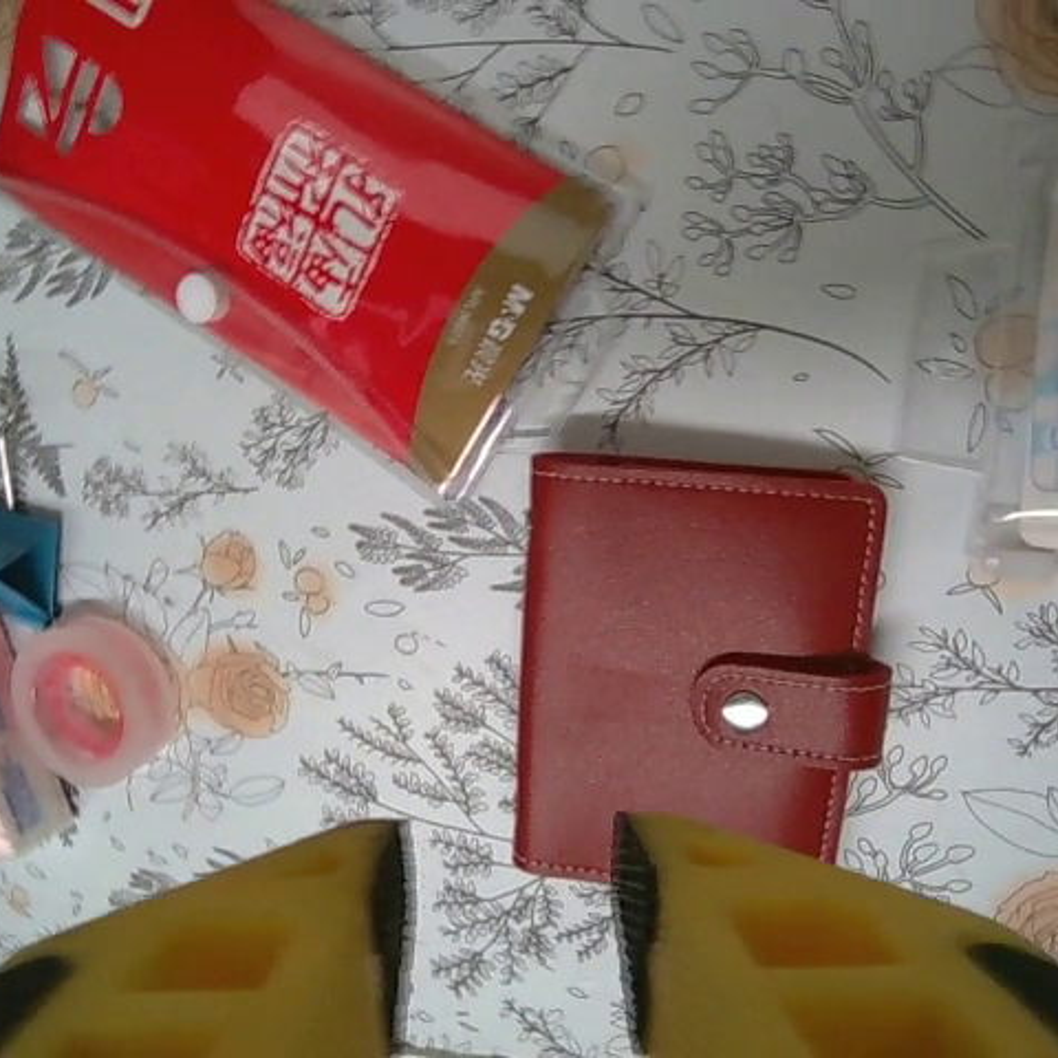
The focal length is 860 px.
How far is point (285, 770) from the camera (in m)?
0.25
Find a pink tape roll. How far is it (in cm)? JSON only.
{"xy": [95, 710], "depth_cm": 26.8}
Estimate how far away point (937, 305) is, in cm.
18.0
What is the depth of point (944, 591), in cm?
19.0
